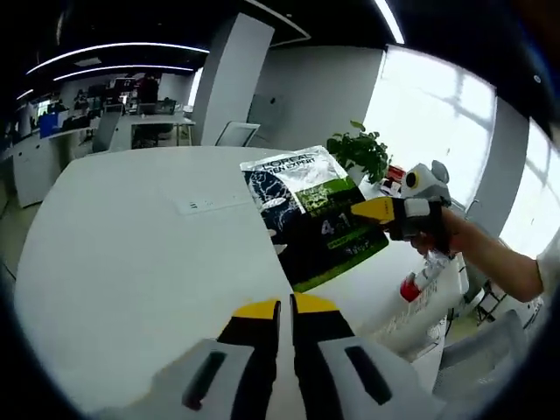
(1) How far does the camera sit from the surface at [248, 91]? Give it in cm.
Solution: 238.4 centimetres
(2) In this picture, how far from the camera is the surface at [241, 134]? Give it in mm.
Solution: 1177 millimetres
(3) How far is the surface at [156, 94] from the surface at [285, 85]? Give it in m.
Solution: 2.594 metres
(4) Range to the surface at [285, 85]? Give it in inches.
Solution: 106.2 inches
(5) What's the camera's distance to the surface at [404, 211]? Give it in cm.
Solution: 17.6 centimetres
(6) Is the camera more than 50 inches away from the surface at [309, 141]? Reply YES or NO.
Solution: YES
